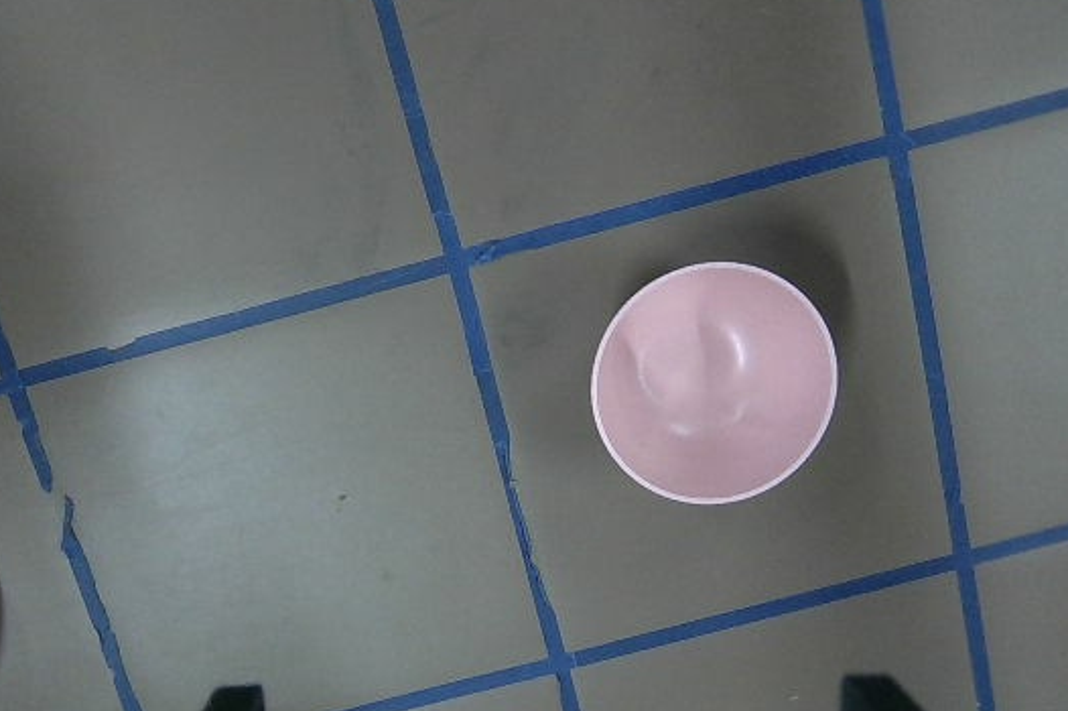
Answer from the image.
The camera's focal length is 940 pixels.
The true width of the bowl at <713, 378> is 11.8 cm.
